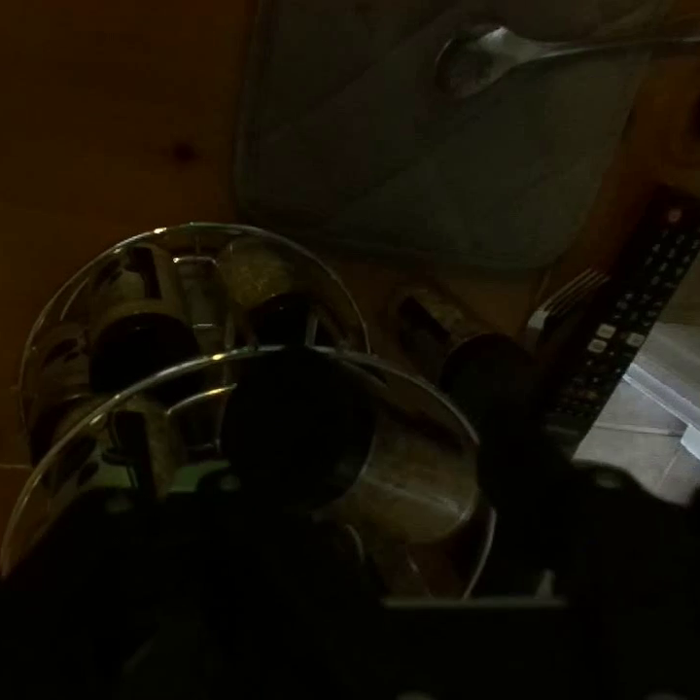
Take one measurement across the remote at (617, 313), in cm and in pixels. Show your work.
True size ≈ 4.2 cm
Edge pixels: (592, 298), (649, 333)
Size in the image = √((649 - 592)² + (333 - 298)²) = 67 px
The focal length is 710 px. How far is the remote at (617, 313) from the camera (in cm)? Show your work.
Distance from the camera = focal length × true size / size in the image = 710 × 4.2 / 67 = 44.5 cm
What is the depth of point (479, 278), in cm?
41.1
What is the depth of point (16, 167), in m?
0.332
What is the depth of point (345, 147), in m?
0.352
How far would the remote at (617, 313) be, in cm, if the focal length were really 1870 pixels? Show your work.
Distance from the camera = focal length × true size / size in the image = 1870 × 4.2 / 67 = 117.2 cm
